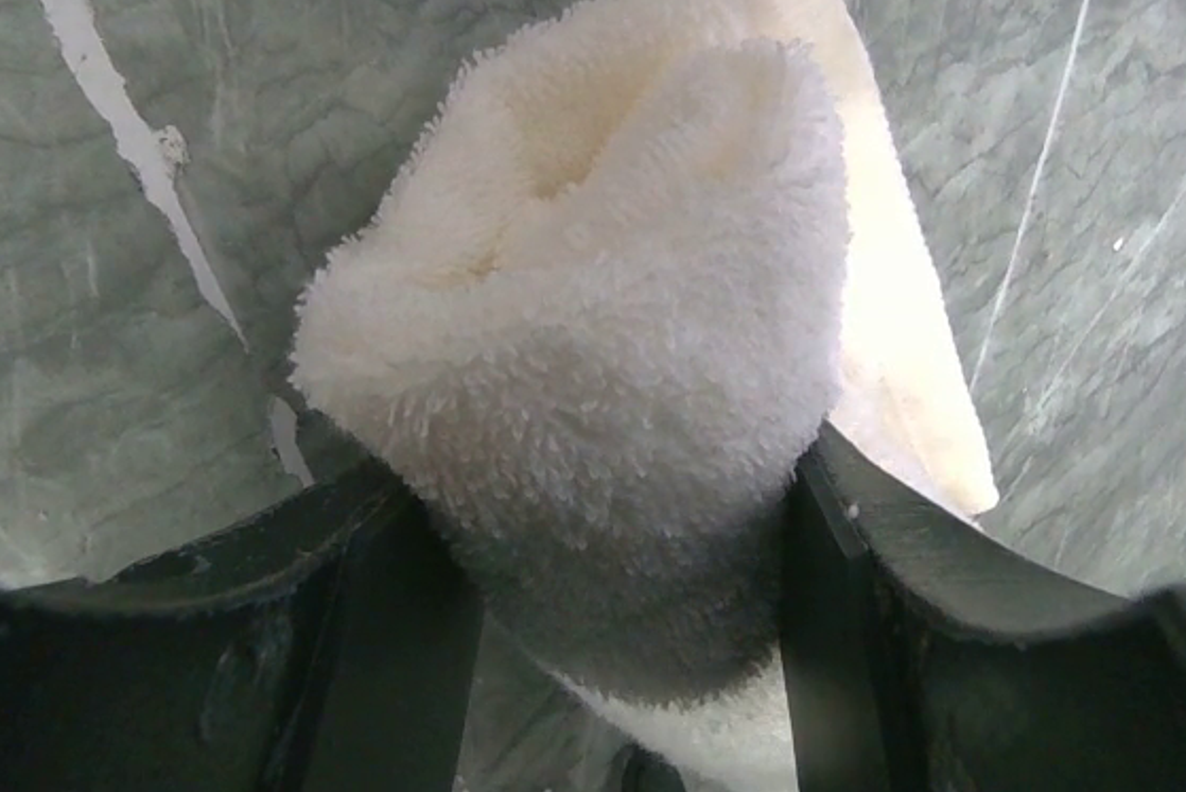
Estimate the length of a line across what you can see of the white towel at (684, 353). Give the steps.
True size ≈ 9.9 cm
Edges: (494, 619), (875, 88)
Size in the image = sqrt((875 - 494)^2 + (619 - 88)^2) = 654 px
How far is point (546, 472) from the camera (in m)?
0.099
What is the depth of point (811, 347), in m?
0.106
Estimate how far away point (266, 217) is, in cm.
12.2
